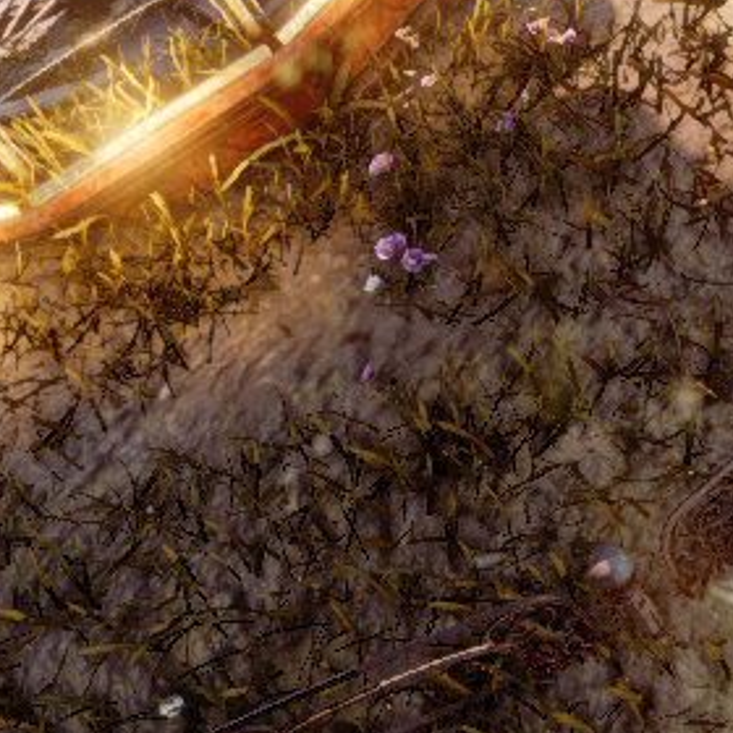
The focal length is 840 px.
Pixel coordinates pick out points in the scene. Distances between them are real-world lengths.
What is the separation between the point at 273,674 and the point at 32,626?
1.45 m

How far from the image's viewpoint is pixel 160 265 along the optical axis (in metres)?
6.39

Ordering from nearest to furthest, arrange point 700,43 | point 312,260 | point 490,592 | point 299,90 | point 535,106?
point 490,592, point 700,43, point 535,106, point 312,260, point 299,90

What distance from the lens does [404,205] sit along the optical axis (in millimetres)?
5760

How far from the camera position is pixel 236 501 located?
4.81m

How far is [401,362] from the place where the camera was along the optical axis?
4923 mm

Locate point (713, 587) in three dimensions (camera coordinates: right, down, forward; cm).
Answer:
(142, 87, 347)

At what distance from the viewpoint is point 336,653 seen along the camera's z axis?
14.1 ft

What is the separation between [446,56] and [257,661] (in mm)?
4794

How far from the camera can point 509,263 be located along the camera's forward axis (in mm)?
4597

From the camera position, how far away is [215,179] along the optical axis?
253 inches

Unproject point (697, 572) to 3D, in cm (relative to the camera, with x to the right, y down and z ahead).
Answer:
(131, 78, 336)

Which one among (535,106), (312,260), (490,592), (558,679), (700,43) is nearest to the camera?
(558,679)

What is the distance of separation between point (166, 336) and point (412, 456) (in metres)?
1.98

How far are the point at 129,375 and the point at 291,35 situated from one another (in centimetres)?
259

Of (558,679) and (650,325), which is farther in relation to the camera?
(650,325)

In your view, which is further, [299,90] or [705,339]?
[299,90]

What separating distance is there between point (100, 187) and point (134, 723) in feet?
11.0

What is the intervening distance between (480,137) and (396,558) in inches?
110

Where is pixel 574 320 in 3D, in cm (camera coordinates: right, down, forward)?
(110, -26, 434)

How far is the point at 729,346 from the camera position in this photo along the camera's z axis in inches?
155

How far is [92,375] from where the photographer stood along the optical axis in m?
5.36

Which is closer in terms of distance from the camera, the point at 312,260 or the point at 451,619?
the point at 451,619
